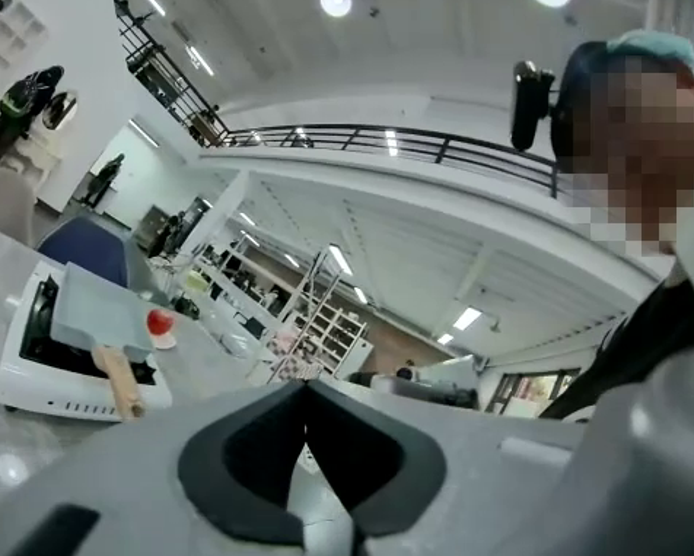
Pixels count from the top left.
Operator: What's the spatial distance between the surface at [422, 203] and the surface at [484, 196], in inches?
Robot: around 20.1 in
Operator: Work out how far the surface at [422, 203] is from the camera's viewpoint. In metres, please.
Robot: around 1.778 m
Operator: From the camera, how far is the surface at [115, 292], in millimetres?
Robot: around 265 mm
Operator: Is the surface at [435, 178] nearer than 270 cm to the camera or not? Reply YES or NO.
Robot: YES
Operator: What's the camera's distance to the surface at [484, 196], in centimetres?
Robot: around 161.7 cm
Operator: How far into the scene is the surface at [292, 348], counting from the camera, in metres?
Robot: around 2.265 m
